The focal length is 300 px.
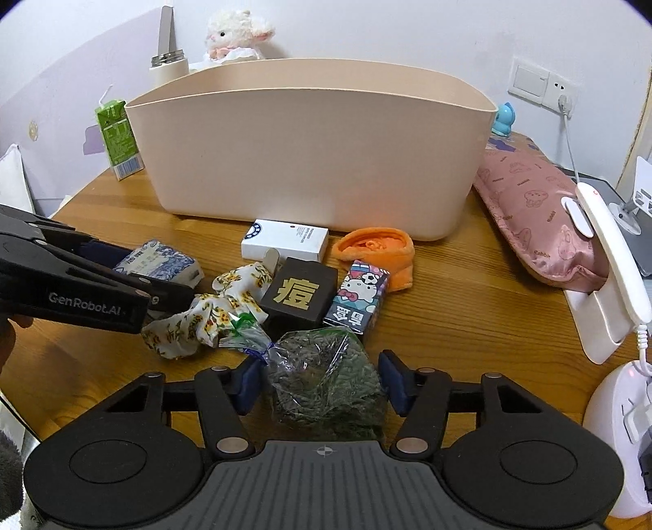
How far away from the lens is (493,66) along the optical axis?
0.435m

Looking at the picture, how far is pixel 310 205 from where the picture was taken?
224 mm

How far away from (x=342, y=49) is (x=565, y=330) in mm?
630

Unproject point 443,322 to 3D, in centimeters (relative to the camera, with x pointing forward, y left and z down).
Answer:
(19.1, -7.6, 2.2)

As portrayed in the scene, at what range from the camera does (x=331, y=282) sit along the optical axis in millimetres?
174

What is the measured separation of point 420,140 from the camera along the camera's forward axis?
0.165m

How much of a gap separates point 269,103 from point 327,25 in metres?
0.516

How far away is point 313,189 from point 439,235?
10.4 cm

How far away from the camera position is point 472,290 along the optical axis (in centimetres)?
21.1

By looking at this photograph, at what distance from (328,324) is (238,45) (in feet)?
1.914

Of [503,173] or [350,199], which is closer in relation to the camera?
[350,199]

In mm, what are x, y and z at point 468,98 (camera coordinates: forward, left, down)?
(227, -133, -179)

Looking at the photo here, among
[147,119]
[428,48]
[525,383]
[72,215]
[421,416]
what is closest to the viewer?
[421,416]

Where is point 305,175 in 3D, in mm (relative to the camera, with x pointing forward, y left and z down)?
(203, 15, -79)

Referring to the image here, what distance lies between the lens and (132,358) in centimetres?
16.7

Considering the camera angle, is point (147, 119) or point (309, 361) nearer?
point (309, 361)

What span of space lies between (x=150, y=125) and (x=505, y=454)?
0.896 feet

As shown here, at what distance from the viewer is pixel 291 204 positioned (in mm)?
226

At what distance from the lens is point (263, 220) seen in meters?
0.237

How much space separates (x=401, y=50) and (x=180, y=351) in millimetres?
647

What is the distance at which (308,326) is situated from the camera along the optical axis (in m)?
0.158

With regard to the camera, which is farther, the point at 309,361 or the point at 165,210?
the point at 165,210

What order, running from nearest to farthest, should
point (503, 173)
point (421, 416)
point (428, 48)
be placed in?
point (421, 416) < point (503, 173) < point (428, 48)
